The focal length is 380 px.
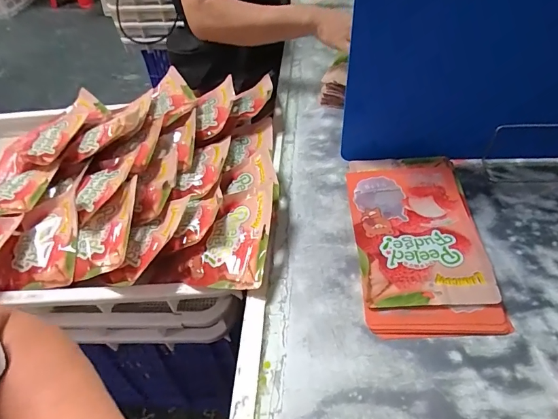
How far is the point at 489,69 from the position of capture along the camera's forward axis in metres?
0.591

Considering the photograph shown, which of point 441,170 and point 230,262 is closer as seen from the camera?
point 230,262

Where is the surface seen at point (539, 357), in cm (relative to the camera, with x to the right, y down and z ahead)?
(28.2, 16.0, 40.9)

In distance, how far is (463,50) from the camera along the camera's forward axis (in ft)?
1.807

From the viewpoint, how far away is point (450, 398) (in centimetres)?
38.5

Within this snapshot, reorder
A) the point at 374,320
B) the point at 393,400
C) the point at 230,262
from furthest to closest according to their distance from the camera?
1. the point at 230,262
2. the point at 374,320
3. the point at 393,400

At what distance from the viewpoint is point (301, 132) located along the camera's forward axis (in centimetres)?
71.8

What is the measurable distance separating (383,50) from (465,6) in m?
0.121

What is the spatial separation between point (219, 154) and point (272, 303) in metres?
0.298

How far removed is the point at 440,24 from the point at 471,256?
11.95 inches

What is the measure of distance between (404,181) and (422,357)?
249mm

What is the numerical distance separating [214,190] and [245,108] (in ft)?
0.725

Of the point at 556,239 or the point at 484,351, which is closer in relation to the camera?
the point at 484,351

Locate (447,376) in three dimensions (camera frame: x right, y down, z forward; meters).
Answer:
(0.178, 0.177, 0.400)

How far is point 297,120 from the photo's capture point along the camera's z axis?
2.443 feet

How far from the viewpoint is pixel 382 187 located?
0.553 m

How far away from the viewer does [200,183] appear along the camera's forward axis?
2.053ft

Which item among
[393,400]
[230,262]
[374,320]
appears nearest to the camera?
[393,400]

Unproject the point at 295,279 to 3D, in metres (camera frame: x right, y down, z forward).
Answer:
(0.021, 0.092, 0.494)

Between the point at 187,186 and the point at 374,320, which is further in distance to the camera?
the point at 187,186

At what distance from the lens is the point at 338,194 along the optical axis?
0.600m

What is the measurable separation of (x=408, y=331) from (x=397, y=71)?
13.73 inches

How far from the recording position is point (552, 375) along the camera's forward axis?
395mm
